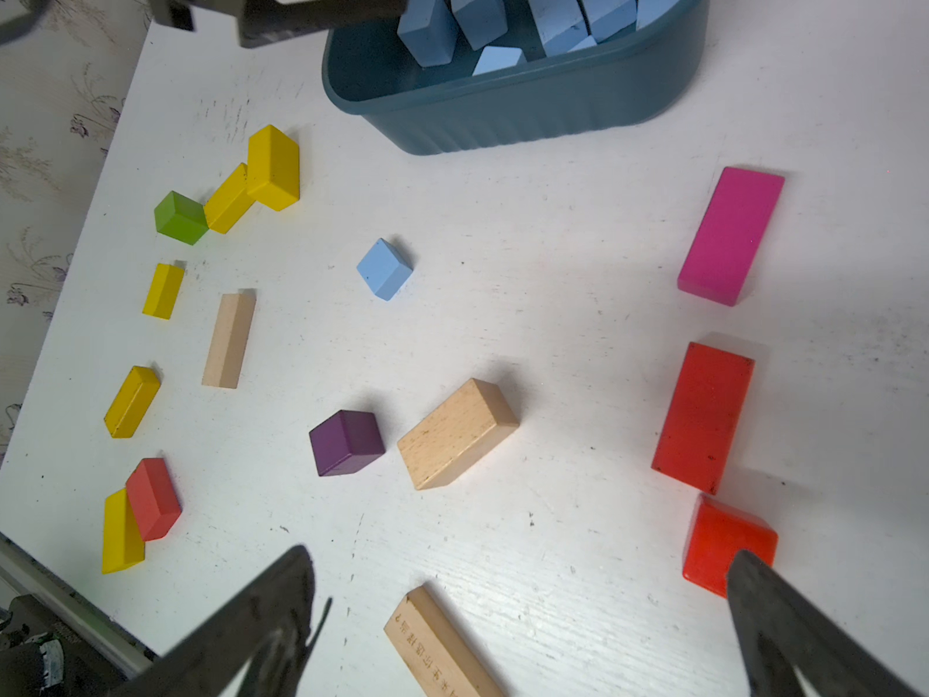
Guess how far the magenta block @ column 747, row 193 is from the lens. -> The depth is 19.2 centimetres.
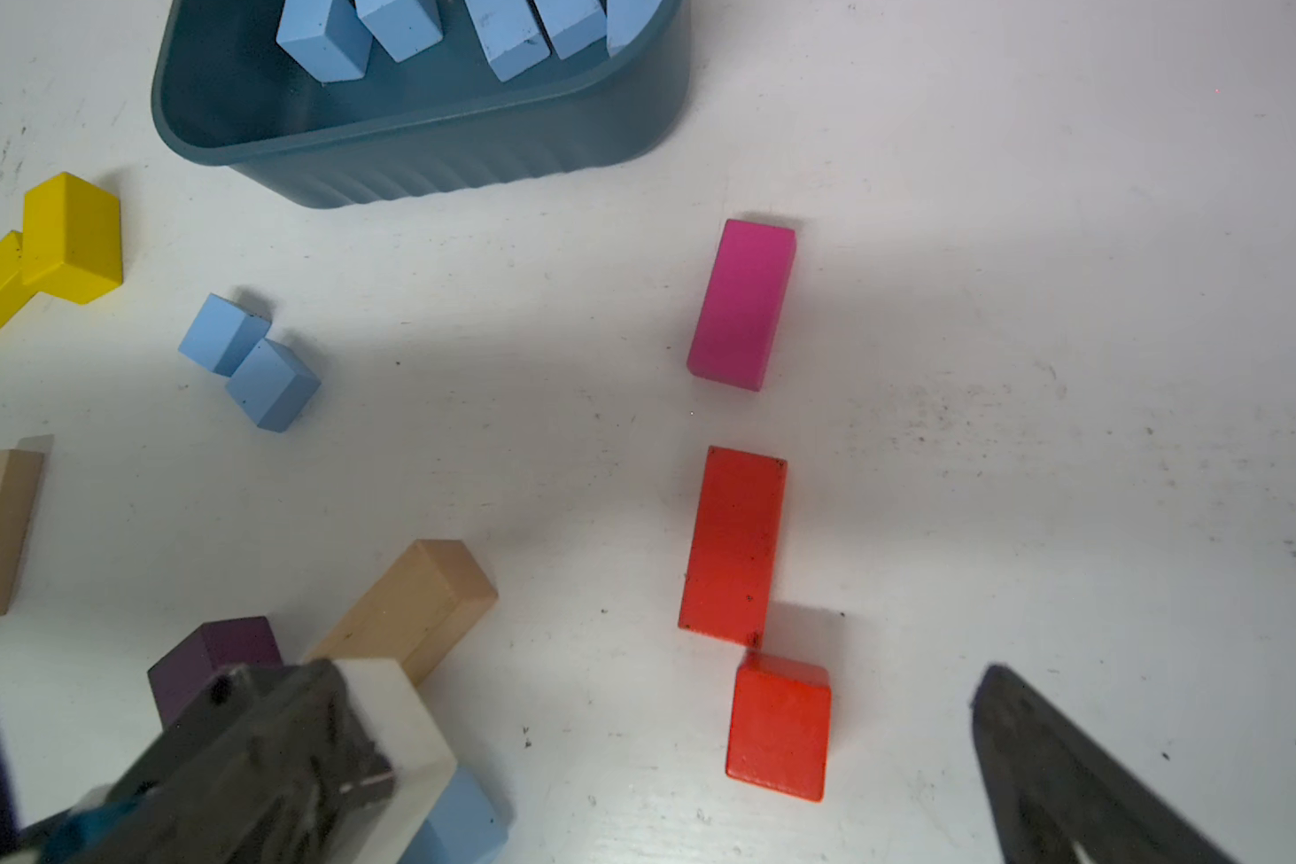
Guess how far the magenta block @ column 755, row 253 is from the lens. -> The depth is 23.6 centimetres.
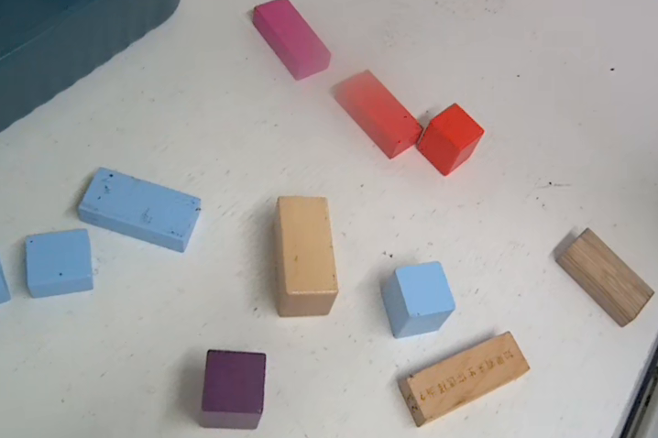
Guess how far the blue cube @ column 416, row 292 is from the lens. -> The depth is 35.0 centimetres.
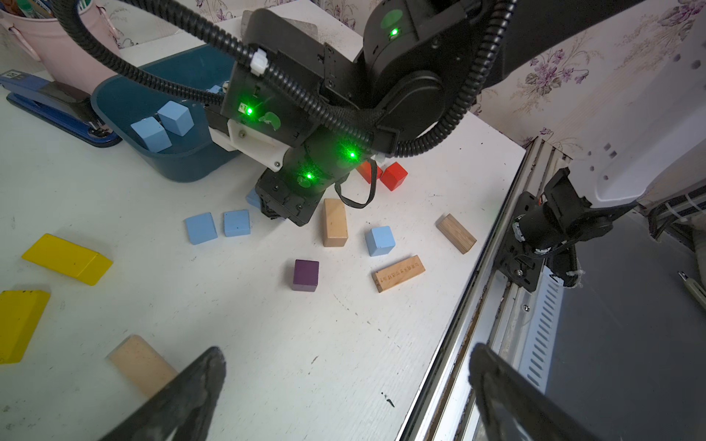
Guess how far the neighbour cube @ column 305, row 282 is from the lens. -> The depth is 29.6 centimetres.
